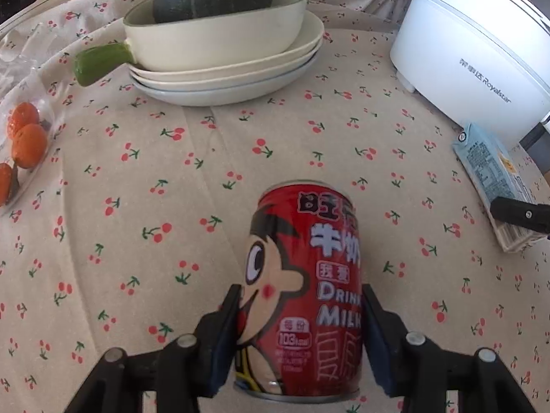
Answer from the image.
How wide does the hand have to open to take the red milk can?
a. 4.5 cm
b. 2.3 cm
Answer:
a. 4.5 cm
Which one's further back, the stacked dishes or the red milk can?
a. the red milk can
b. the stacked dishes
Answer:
b. the stacked dishes
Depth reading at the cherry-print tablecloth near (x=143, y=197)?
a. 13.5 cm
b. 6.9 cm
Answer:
a. 13.5 cm
